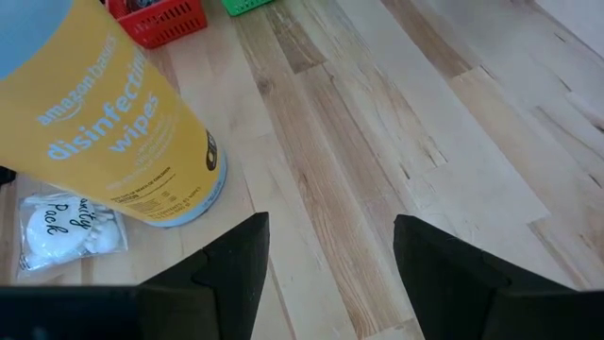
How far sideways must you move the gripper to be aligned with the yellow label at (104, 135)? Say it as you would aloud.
left twelve centimetres
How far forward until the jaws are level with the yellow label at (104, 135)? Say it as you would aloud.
seven centimetres
